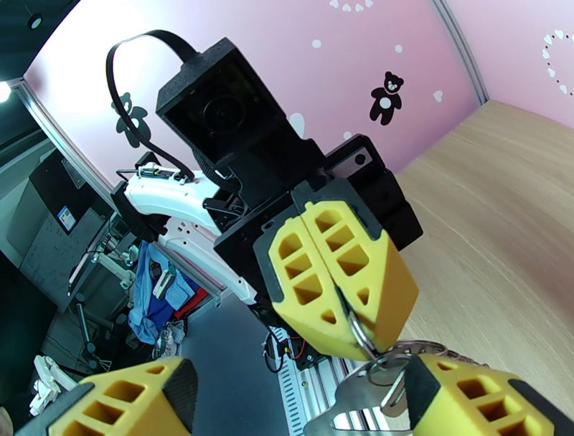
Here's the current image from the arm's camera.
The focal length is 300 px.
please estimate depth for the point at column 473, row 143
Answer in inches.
24.8 inches.
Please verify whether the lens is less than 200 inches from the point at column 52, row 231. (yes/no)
Yes.
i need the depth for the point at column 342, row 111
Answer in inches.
28.0 inches.
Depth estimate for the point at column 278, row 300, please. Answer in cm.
11.0 centimeters.
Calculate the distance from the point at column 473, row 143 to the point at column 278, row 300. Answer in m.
0.722 meters.
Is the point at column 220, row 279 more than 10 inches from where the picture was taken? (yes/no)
Yes.
